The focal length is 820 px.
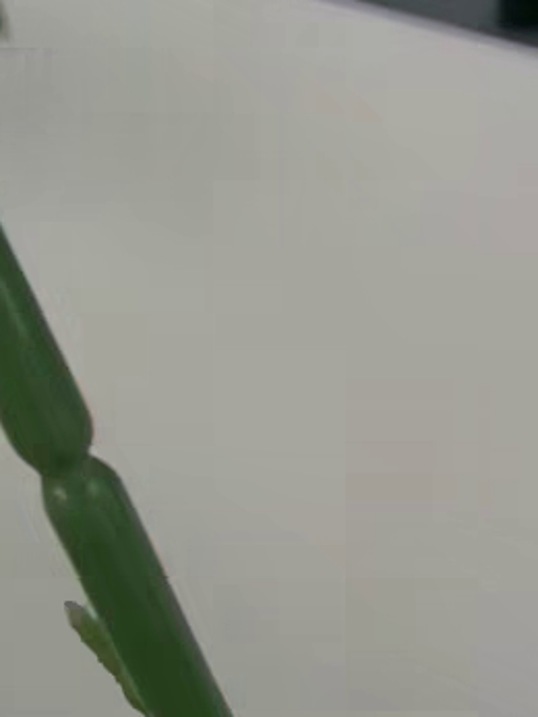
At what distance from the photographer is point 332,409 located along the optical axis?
427 mm

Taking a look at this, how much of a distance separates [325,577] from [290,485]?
0.050 meters

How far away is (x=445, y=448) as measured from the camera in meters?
0.408

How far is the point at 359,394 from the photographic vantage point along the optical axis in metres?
0.427

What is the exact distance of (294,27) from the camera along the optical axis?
51.6 cm

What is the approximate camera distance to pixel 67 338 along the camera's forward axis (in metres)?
0.471

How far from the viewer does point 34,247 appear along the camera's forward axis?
1.628 feet

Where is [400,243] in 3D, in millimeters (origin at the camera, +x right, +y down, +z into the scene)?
(72, -62, 454)

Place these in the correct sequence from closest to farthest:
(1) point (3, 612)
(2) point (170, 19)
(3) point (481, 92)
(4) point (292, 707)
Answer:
1. (4) point (292, 707)
2. (1) point (3, 612)
3. (3) point (481, 92)
4. (2) point (170, 19)

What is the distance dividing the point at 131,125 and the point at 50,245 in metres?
0.089

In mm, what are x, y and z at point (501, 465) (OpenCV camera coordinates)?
(116, 54, 400)

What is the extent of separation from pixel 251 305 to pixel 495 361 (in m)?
0.135

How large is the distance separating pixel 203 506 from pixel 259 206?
17.5cm

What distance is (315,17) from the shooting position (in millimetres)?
517

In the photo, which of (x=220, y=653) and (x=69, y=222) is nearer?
(x=220, y=653)

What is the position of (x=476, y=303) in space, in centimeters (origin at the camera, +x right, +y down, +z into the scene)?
(11.0, -2.8, 43.3)

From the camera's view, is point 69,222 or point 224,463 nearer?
point 224,463

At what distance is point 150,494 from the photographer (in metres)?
0.429

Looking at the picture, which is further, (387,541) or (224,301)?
(224,301)

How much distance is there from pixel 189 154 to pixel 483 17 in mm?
1124

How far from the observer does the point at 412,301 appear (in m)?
0.440

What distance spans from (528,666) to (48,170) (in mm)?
391

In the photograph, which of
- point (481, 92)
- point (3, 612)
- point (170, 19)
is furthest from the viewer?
point (170, 19)
